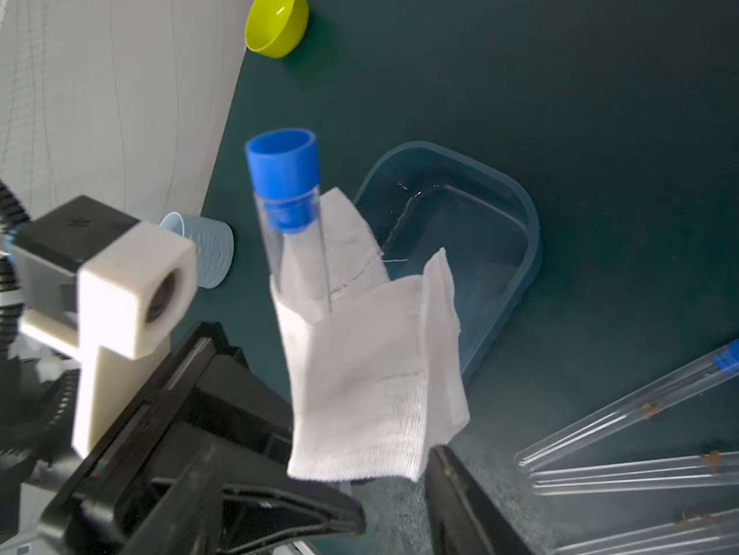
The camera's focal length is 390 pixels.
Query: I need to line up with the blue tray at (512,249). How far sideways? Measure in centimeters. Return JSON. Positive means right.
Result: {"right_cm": 16.3}
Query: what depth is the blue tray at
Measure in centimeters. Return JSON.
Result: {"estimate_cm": 32.6}
